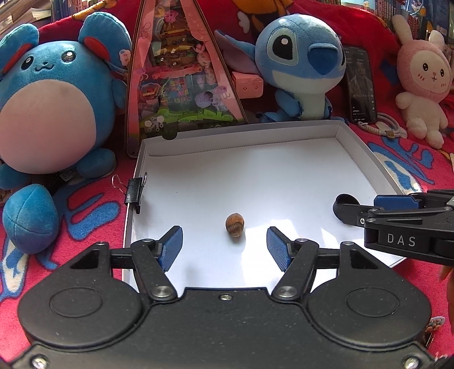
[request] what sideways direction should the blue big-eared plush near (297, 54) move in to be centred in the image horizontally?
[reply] left
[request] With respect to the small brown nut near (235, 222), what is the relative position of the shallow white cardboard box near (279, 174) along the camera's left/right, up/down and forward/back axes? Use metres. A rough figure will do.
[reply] right: 0.06 / up: 0.04 / forward: 0.06
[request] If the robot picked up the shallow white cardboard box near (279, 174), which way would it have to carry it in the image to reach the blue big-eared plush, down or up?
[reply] up
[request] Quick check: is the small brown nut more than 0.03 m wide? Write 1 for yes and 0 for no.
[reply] 0
